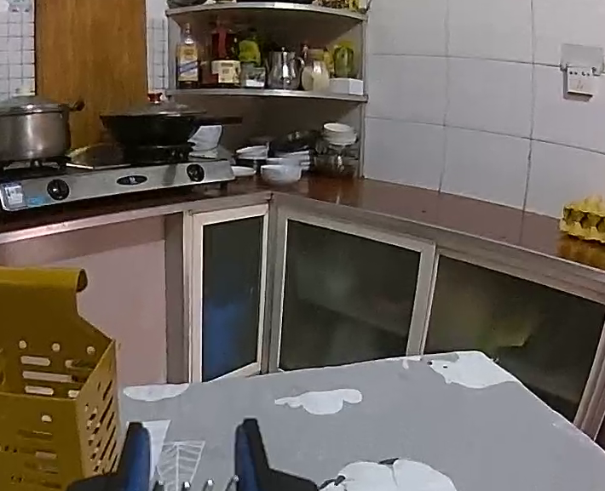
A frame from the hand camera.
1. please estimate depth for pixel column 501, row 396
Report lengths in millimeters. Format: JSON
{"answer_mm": 495}
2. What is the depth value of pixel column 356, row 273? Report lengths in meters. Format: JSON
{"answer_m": 1.472}
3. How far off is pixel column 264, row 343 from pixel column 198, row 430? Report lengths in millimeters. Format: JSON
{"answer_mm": 1321}
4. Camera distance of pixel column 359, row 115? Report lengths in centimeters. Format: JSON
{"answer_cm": 201.7}
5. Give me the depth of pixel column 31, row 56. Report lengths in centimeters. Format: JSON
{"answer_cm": 145.2}
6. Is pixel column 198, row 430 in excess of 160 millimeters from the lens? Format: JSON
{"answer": true}
